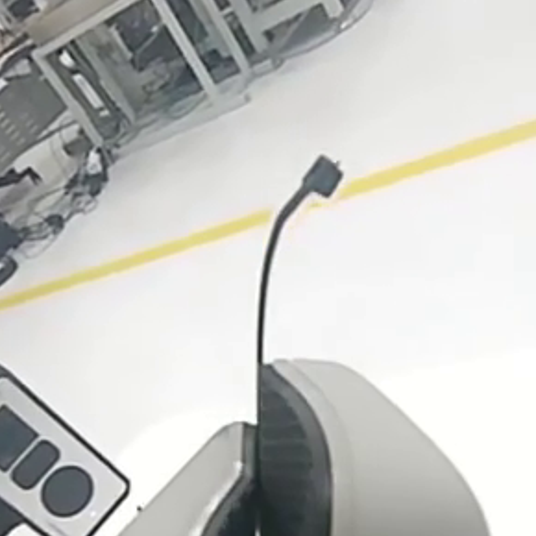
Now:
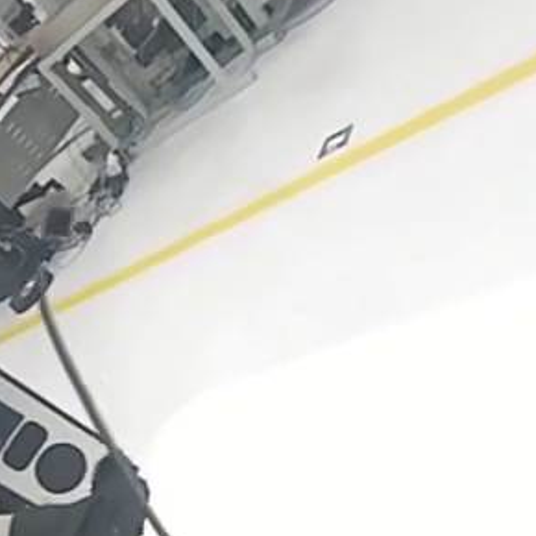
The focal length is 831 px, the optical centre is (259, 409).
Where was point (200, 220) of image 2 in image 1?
[175, 232]
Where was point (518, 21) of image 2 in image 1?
[511, 87]
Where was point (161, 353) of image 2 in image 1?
[119, 359]
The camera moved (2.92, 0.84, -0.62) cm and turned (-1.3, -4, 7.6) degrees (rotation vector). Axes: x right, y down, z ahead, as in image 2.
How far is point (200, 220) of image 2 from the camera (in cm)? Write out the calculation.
In image 1: (175, 232)
Lens distortion: small
With the camera's turn undone = (175, 232) rotated by (1.3, 4, -7.6) degrees = (209, 222)
Parallax in x = 209 - 200 = 9 px, too small to triangulate
Depth by eye: about 306.7 cm
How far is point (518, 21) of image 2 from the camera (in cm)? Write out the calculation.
In image 1: (511, 87)
Lens distortion: too large to triangulate
Depth by eye: about 240.8 cm
